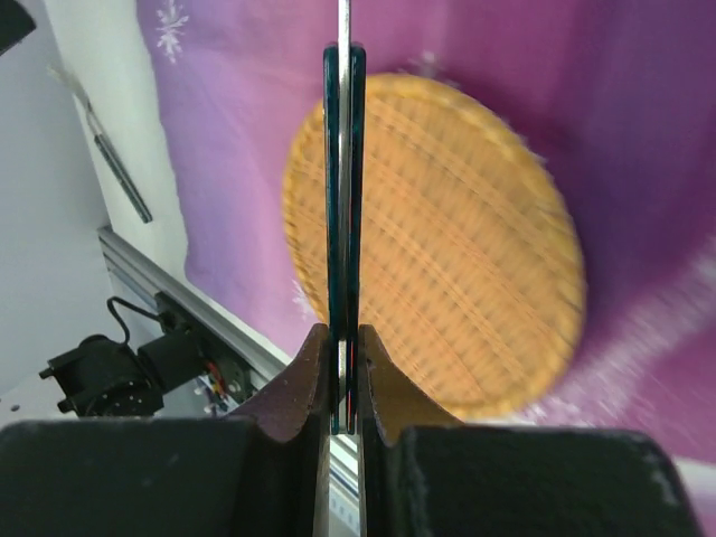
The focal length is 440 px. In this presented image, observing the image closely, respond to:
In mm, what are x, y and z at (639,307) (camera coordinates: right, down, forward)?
(106, 13, 164)

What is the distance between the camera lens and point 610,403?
18.9 cm

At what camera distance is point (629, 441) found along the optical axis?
34 millimetres

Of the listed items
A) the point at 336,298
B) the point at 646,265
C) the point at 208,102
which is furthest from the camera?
the point at 208,102

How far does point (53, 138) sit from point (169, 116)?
34.7cm

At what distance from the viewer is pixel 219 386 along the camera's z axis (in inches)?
20.60

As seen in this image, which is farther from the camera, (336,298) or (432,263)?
(432,263)

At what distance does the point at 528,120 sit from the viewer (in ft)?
0.542

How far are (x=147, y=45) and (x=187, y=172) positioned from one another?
4.08 inches

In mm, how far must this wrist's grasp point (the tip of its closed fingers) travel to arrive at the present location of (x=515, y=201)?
82

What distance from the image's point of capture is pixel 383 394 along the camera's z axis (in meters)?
0.087

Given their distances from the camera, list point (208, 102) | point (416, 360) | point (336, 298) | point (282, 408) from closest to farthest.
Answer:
point (282, 408) → point (336, 298) → point (416, 360) → point (208, 102)

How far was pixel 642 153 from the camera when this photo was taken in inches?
5.70

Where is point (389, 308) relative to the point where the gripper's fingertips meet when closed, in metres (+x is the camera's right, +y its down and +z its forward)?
(0.022, 0.001, 0.107)

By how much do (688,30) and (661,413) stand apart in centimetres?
13.9

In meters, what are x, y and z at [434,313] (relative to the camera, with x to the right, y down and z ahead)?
(0.041, 0.022, 0.234)

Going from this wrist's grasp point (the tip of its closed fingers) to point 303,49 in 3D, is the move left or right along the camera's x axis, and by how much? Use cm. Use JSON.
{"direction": "left", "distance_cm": 2.5}

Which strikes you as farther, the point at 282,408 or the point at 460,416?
the point at 460,416

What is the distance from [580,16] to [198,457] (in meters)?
0.170

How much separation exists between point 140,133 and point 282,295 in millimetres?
234

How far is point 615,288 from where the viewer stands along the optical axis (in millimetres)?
167

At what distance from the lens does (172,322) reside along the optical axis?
21.73 inches

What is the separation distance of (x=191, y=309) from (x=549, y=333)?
42.4 centimetres

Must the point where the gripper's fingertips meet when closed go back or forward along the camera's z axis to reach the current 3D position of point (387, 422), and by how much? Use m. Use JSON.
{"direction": "back", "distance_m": 0.078}

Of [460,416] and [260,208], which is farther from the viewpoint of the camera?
[260,208]

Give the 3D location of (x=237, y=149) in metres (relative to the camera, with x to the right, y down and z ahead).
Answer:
(-0.086, -0.088, 0.312)

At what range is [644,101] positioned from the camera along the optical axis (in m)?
0.139
